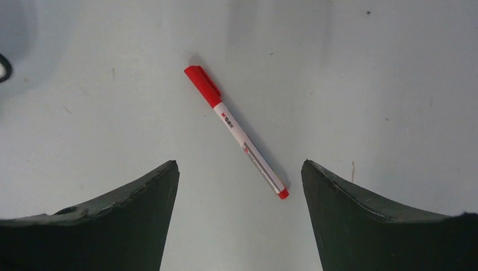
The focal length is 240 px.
if the hand moves 12 centimetres straight ahead, does it still fall short of the pen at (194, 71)
Write 1 for yes and 0 for no.
Answer:
0
Estimate how far the pen sits to the left or right of the gripper tips.
Answer:
Left 4 centimetres
